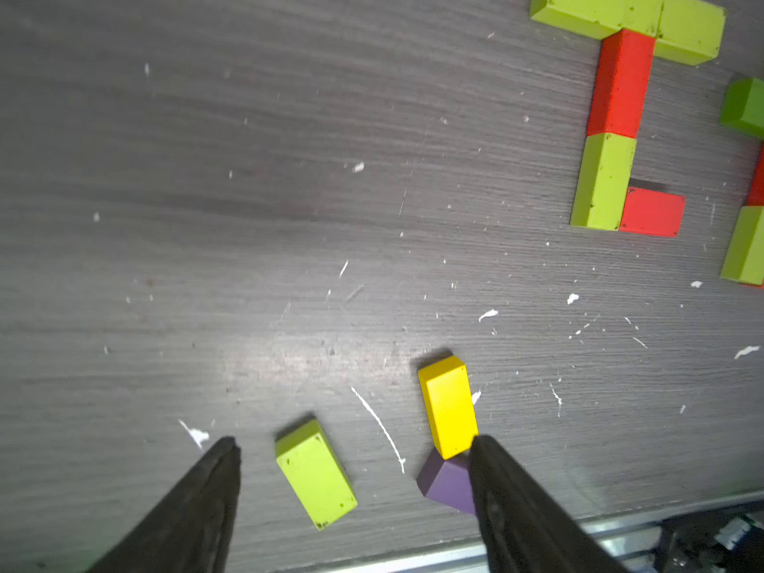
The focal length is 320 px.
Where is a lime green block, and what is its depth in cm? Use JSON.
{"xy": [307, 460], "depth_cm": 19.6}
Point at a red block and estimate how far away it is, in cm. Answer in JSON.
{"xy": [625, 62], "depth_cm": 20.6}
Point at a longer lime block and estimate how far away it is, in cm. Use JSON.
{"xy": [609, 150], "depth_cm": 21.4}
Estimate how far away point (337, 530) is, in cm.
22.8
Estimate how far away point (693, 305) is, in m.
0.28
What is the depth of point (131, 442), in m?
0.18
